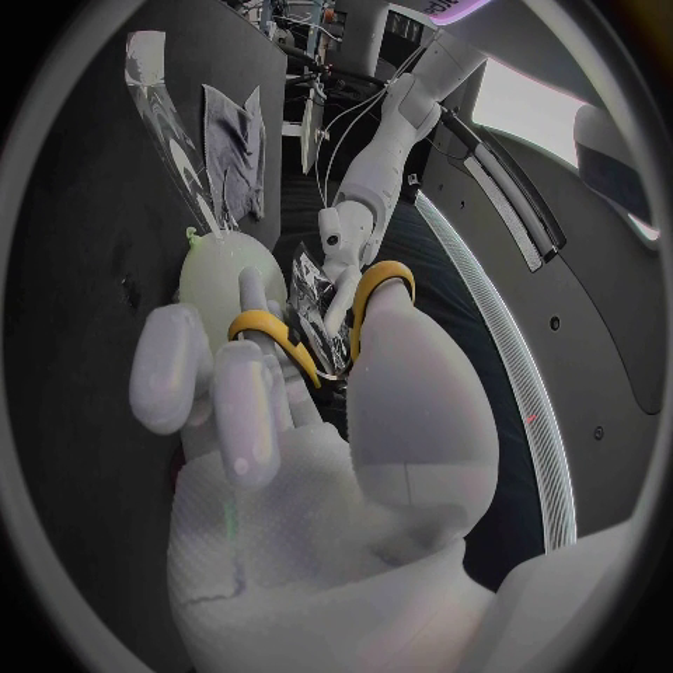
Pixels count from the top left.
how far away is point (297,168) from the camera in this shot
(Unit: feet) approx. 7.0 ft
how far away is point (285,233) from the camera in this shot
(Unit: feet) approx. 4.5 ft
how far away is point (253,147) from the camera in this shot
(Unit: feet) approx. 1.1 ft
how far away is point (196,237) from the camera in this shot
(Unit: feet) approx. 0.6 ft
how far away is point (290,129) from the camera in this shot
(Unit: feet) approx. 3.7 ft
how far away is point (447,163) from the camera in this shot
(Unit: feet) approx. 5.6 ft
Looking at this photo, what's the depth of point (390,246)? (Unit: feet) approx. 5.2 ft
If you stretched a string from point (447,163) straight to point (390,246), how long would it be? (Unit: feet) approx. 4.6 ft
